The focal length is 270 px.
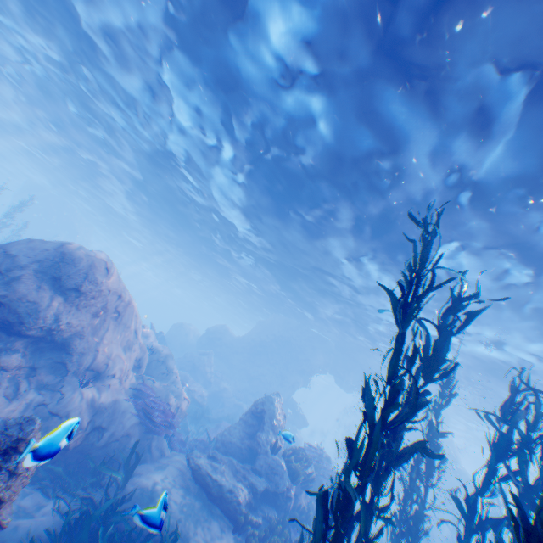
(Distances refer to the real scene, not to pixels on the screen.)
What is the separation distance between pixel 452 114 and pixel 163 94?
11.4 metres

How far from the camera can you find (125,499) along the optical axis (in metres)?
7.36

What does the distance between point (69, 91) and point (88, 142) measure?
4.74 meters

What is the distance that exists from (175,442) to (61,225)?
1715 inches

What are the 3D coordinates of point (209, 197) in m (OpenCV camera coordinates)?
(-3.99, -4.81, 17.59)

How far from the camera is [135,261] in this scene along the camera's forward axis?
55719 mm

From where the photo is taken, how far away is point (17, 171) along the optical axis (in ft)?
136

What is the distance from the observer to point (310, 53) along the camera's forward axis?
7719 mm

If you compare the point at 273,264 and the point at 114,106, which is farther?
the point at 273,264

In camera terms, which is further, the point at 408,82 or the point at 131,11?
the point at 131,11

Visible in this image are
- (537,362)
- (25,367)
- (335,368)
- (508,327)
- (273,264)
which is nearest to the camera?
(25,367)

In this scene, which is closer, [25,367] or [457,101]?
[457,101]

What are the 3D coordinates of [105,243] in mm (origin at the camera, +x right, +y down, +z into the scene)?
(-34308, -5703, 56156)

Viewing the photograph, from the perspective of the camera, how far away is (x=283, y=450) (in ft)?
40.4

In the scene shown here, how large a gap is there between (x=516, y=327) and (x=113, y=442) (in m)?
17.6

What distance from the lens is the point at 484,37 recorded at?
5793 mm

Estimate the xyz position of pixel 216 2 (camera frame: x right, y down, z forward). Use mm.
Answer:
(-1589, -7797, 7883)

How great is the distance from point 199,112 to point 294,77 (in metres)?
5.15

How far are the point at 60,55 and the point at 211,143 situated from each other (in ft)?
28.8

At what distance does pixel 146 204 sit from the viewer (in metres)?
24.8

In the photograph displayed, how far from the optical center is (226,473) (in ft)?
30.5

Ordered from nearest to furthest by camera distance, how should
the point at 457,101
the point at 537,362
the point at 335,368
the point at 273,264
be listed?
1. the point at 457,101
2. the point at 537,362
3. the point at 273,264
4. the point at 335,368

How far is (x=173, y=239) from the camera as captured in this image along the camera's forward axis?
96.5ft
